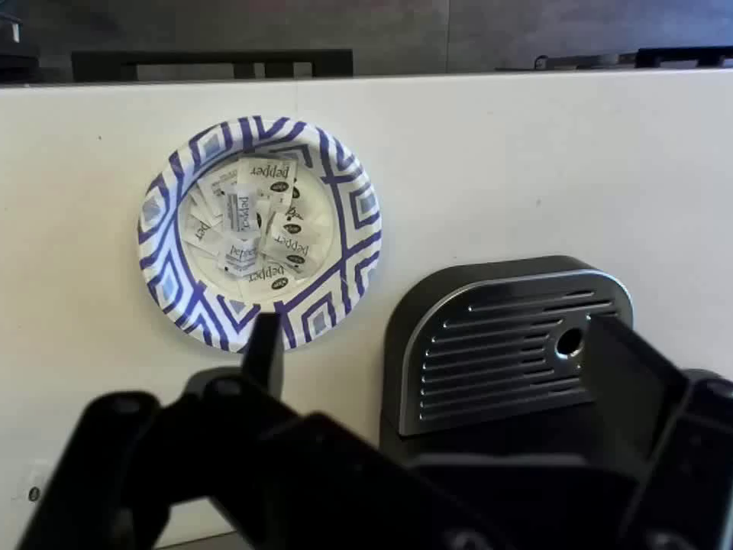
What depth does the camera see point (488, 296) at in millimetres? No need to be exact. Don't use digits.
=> four hundred eight millimetres
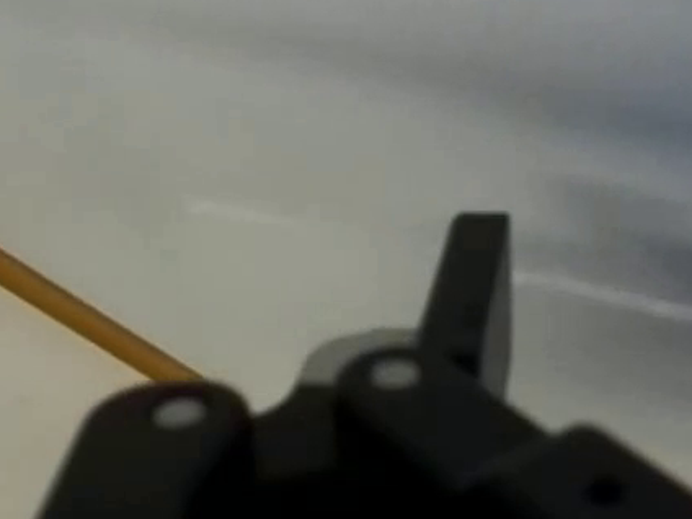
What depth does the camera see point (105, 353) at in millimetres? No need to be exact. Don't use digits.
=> two hundred eighty-five millimetres
